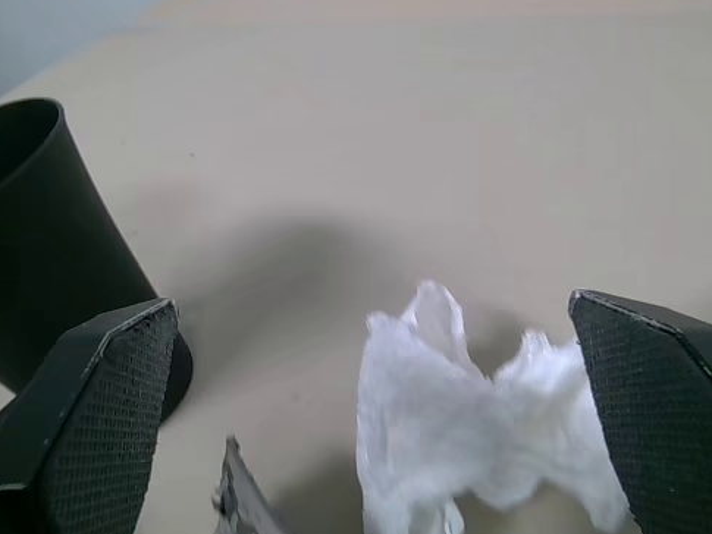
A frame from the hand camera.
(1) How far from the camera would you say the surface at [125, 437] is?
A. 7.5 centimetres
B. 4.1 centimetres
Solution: A.
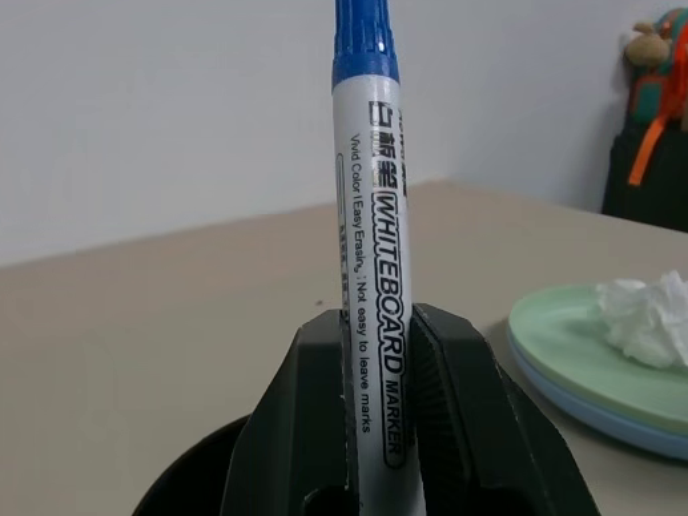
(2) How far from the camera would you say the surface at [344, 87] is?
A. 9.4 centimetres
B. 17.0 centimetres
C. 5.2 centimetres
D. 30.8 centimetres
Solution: A.
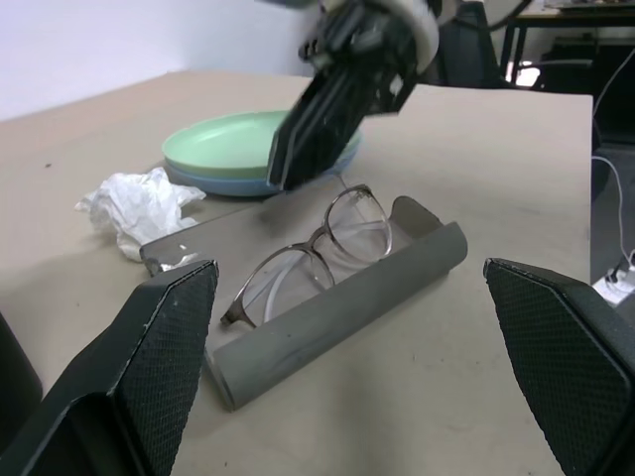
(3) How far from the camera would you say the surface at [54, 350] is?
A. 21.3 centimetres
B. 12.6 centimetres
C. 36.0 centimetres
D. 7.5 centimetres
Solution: A.
